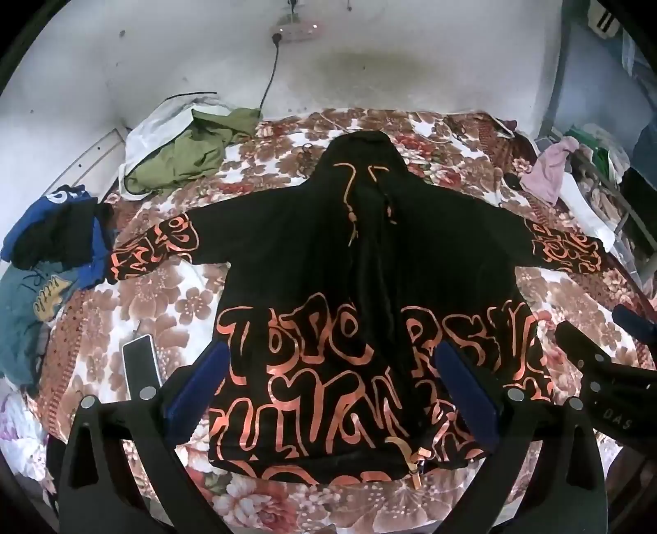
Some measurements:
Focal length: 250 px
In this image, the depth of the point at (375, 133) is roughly 770 mm.
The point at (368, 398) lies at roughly 321 mm from the camera.
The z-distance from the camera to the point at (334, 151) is 735 mm.
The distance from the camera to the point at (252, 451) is 258 mm.
